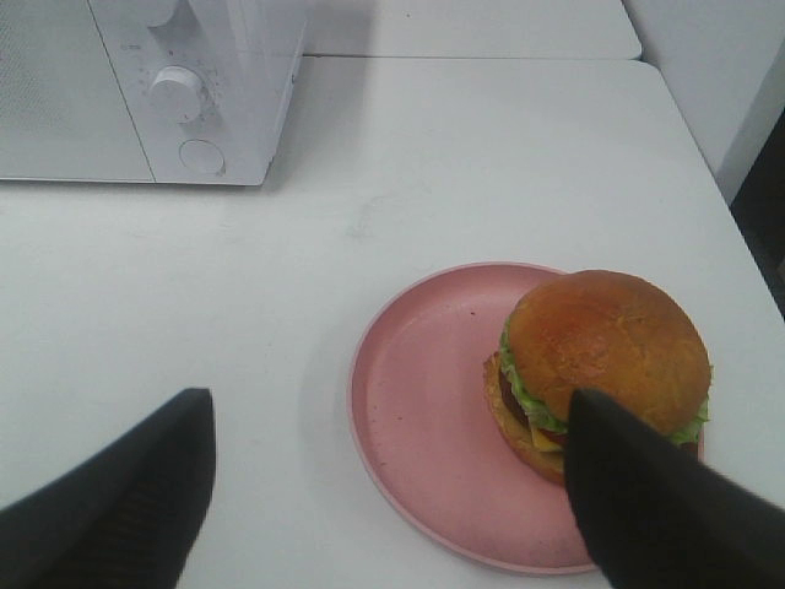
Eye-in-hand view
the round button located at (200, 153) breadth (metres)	0.035
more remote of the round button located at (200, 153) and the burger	round button
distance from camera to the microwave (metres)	0.463
